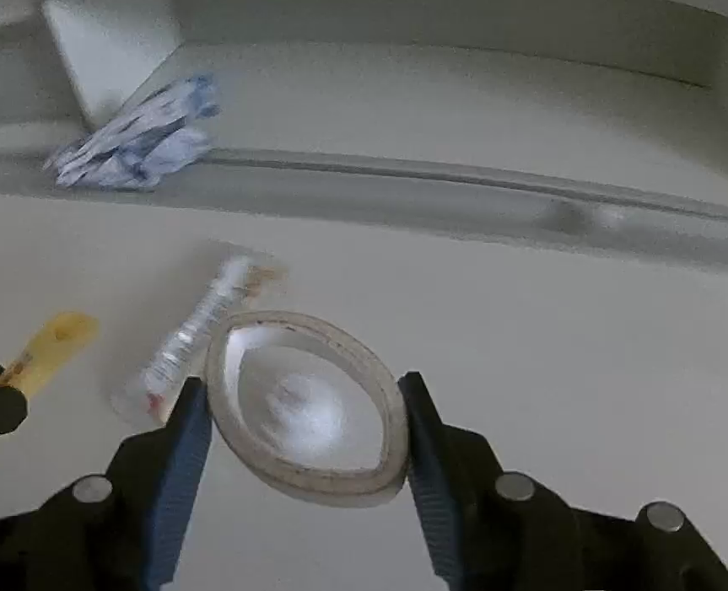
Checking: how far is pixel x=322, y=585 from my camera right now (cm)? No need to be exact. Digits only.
16
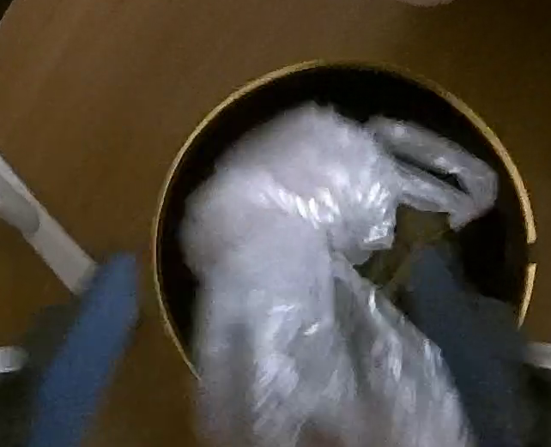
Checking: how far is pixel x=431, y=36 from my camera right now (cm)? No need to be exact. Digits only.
53
